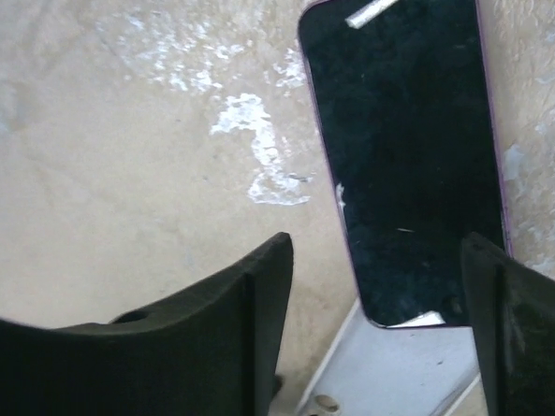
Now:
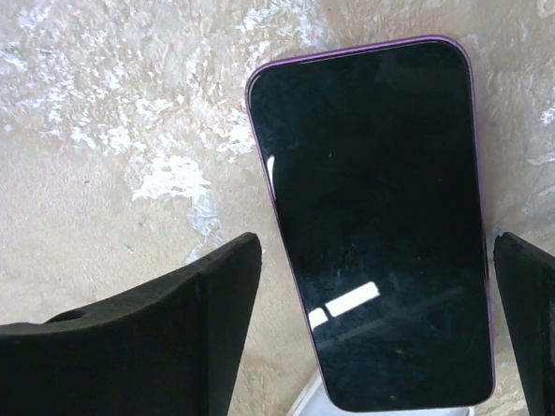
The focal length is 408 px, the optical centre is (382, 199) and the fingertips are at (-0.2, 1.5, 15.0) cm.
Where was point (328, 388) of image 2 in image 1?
[362, 302]
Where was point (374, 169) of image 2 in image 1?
[399, 86]
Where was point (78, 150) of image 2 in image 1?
[173, 92]
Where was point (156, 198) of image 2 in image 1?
[228, 132]
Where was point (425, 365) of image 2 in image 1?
[448, 278]
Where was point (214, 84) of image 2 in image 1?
[275, 28]
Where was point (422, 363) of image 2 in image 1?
[445, 276]
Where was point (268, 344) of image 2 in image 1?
[314, 274]
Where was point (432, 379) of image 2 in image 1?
[454, 293]
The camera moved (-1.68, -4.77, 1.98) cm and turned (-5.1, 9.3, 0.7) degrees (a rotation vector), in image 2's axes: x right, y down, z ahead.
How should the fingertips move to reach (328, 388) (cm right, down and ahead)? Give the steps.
In image 1: (362, 302)
Lens distortion: small
Corrected for the turn = (362, 302) rotated by (5.1, -9.3, -0.7) degrees = (297, 266)
Shift in y = 266 - 388 = -122 px
Pixels from centre = 266 - 199 = 67 px
Depth = (focal length * move down - pixels from centre * move ahead) / shift = (408 * (-4.77) - 67 * 1.98) / (-122) = (-1946.16 - 132.66) / (-122) = -2078.82 / (-122) = 17.0 cm
Right of the camera = (x - centre x) * depth / focal length = (328 - 382) * 17.0 / 408 = -2.2 cm
Down from the camera = (y - centre y) * depth / focal length = (388 - 199) * 17.0 / 408 = 7.9 cm
From the fingertips = (right, down, depth) - fingertips = (-2.2, 7.9, 17.0) - (-0.2, 1.5, 15.0) = (-2.0, 6.4, 2.0) cm
Between the fingers? no
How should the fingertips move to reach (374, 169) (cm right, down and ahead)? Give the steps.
In image 1: (399, 86)
Lens distortion: small
Corrected for the turn = (399, 86) rotated by (5.1, -9.3, -0.7) degrees = (330, 45)
Shift in y = 45 - 169 = -124 px
Pixels from centre = 45 - 199 = -154 px
Depth = (focal length * move down - pixels from centre * move ahead) / shift = (408 * (-4.77) - (-154) * 1.98) / (-124) = (-1946.16 - (-304.92)) / (-124) = -1641.24 / (-124) = 13.2 cm
Right of the camera = (x - centre x) * depth / focal length = (374 - 382) * 13.2 / 408 = -0.3 cm
Down from the camera = (y - centre y) * depth / focal length = (169 - 199) * 13.2 / 408 = -1.0 cm
From the fingertips = (right, down, depth) - fingertips = (-0.3, -1.0, 13.2) - (-0.2, 1.5, 15.0) = (-0.1, -2.5, -1.8) cm
Between the fingers? no
